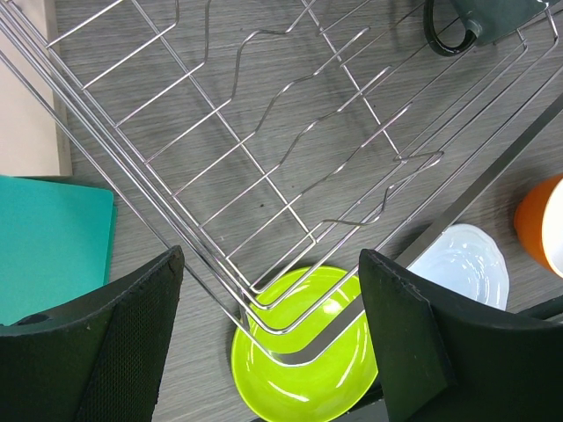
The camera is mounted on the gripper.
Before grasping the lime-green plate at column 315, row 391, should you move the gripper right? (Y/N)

Y.

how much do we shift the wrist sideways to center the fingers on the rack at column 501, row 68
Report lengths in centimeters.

24.3 right

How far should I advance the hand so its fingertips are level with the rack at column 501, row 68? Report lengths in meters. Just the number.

0.273

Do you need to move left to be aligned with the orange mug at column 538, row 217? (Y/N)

N.

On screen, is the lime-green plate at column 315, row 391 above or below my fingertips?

Below.

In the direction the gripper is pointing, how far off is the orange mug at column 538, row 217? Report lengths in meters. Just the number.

0.128

